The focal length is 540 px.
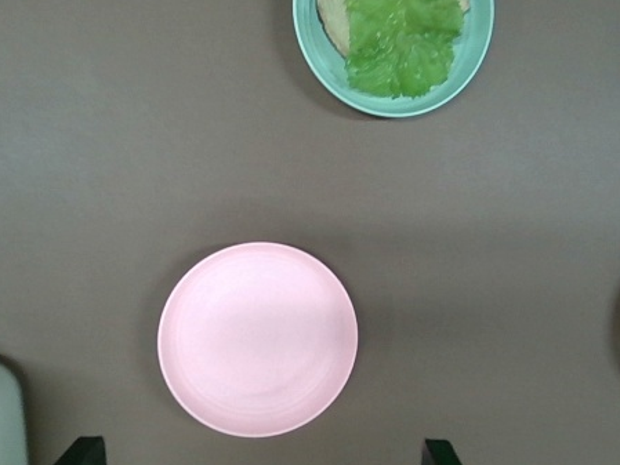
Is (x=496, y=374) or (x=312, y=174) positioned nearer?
(x=312, y=174)

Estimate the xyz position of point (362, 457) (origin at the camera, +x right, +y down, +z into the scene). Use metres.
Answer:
(0.059, 0.252, 0.584)

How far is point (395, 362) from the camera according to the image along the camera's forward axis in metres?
0.58

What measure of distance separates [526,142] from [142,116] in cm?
40.1

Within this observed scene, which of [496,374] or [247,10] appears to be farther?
[496,374]

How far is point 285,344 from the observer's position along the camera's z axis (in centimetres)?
55.2

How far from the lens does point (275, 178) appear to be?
0.55 metres

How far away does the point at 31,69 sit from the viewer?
49.7 centimetres

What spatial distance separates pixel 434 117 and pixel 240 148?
0.20 m

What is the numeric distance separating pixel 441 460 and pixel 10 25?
53.3cm

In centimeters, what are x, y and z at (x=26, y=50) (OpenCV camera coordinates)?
(-26.1, -16.7, 49.5)

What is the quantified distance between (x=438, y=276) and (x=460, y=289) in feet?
0.10

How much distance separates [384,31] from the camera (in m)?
0.52

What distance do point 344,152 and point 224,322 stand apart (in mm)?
212

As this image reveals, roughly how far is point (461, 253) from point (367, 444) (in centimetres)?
23.7

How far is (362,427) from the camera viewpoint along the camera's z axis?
582mm

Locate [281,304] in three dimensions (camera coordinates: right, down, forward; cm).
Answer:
(-3.0, 7.5, 54.8)

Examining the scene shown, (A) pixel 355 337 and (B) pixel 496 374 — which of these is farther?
(B) pixel 496 374

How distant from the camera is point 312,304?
552mm

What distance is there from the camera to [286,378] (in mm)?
554

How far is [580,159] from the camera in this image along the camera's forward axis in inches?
23.70
